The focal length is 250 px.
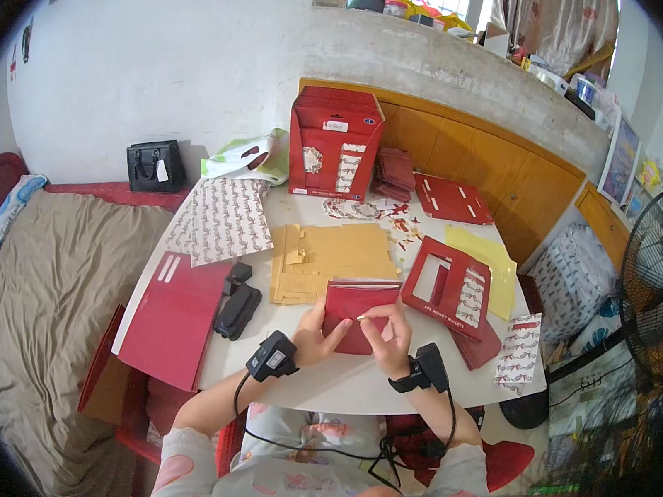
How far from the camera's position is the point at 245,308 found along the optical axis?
1.391 ft

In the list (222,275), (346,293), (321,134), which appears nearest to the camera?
(346,293)

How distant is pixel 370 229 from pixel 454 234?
0.245 m

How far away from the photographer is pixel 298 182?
0.632 m

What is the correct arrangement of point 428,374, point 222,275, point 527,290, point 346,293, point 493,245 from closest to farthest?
point 428,374 → point 346,293 → point 222,275 → point 493,245 → point 527,290

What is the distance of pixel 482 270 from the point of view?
0.532 meters

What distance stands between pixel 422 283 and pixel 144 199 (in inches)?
39.67

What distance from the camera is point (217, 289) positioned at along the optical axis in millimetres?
437

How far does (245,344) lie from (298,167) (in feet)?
1.370

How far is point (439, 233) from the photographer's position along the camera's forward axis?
631 millimetres

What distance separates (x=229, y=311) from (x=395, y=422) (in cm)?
50.6

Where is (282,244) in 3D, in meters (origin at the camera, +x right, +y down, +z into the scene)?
(-0.104, -0.008, 0.532)

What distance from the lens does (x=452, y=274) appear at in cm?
51.1

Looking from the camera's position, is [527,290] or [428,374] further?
[527,290]

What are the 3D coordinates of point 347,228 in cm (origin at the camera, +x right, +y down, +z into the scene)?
(3.8, -4.7, 59.4)

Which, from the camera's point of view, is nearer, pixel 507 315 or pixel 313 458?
pixel 313 458

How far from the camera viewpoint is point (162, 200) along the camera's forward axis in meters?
0.795

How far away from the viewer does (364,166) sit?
58.1cm

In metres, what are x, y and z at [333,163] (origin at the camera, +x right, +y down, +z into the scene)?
(0.004, -0.202, 0.581)

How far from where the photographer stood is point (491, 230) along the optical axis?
0.669 metres

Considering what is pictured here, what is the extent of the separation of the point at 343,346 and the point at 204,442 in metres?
0.257

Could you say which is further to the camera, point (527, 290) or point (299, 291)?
point (527, 290)

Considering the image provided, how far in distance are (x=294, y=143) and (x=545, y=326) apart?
1.498 meters
